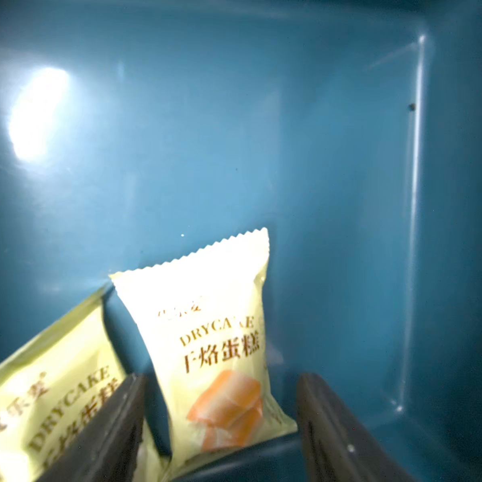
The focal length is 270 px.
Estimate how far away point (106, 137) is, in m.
0.10
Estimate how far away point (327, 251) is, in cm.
12.4
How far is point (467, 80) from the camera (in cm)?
10.4
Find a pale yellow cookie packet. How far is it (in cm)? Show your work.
Location: (193, 300)
Edge pixels: (189, 254), (241, 447)
Apparent size = sqrt((241 - 189)**2 + (447 - 254)**2) = 200 px
Real size ~ 7.3 cm
Distance = focal length * real size / apparent size = 270 * 7.3 / 200 = 9.9 cm
